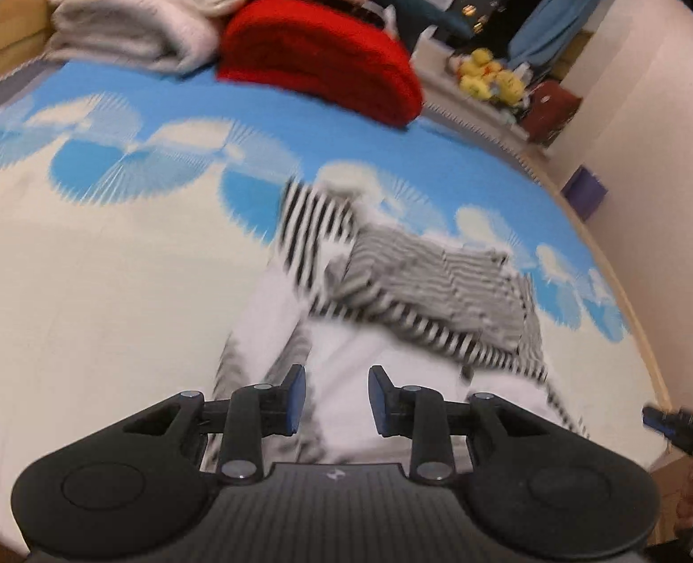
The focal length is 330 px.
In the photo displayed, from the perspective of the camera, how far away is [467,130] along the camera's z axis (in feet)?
4.108

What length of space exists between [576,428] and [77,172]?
0.881m

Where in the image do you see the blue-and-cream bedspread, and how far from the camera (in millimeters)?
(103, 284), 278 millimeters

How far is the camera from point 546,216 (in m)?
1.005

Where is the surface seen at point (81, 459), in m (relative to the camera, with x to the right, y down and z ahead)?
(-0.057, 0.038, 0.046)

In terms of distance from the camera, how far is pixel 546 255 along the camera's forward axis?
30.62 inches

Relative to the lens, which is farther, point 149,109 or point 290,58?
point 290,58

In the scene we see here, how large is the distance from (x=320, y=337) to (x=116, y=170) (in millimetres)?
383

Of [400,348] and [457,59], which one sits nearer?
[400,348]

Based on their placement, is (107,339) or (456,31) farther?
(456,31)

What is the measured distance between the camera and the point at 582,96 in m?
1.154

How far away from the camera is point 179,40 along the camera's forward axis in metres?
0.550

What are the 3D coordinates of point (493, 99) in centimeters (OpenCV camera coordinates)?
(73.1, -90.4, 134.1)

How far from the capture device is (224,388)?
0.868ft

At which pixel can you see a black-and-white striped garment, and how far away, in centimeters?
(419, 284), 39.8 centimeters

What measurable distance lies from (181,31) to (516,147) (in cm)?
155.3

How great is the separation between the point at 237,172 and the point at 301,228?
157 millimetres

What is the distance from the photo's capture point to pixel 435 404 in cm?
9.0

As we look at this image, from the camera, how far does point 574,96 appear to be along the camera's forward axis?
1.153m
